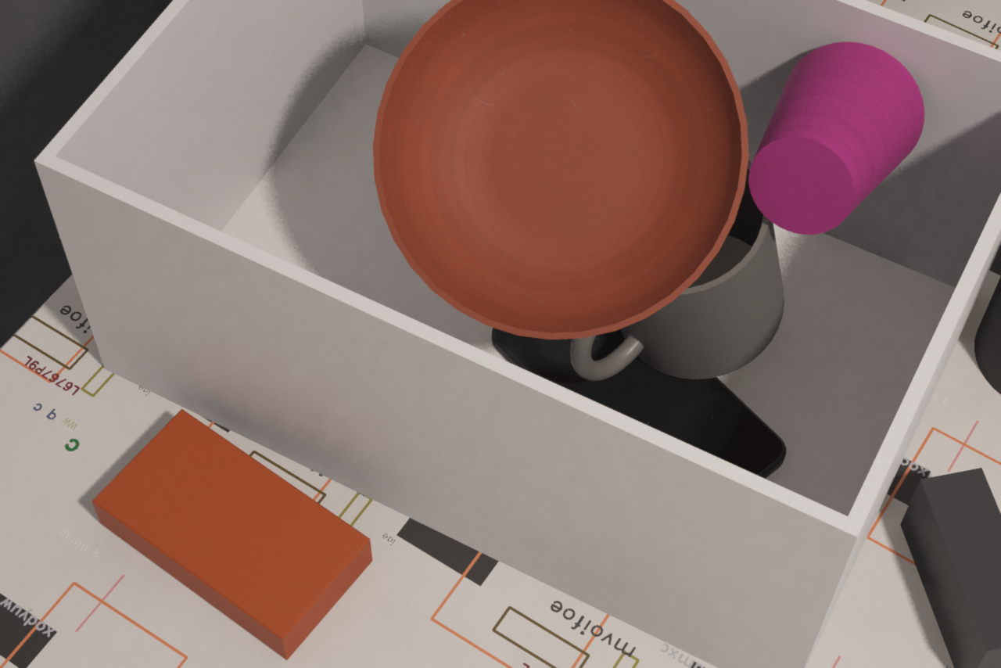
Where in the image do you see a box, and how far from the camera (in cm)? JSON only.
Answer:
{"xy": [234, 533], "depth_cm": 81.8}

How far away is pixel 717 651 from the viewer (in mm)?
798

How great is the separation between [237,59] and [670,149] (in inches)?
8.91

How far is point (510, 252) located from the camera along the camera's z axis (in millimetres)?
817

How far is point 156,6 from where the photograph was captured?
1.31m

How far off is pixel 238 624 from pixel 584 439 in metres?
0.22

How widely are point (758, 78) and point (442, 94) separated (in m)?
0.17

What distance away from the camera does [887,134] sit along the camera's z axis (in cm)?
79.4

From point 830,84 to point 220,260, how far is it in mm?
287

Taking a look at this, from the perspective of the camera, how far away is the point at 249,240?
0.94m

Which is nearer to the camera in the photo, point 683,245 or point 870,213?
point 683,245

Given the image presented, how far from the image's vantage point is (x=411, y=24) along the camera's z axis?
3.215ft

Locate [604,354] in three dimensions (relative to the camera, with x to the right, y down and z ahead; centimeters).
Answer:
(5.3, 1.1, 89.1)

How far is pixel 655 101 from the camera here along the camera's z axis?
0.81 meters

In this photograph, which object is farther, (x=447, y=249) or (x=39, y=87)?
(x=39, y=87)

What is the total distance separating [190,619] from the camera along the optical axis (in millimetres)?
821

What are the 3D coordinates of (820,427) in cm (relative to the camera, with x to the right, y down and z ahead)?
(16.1, 4.7, 87.8)

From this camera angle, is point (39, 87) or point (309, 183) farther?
point (39, 87)
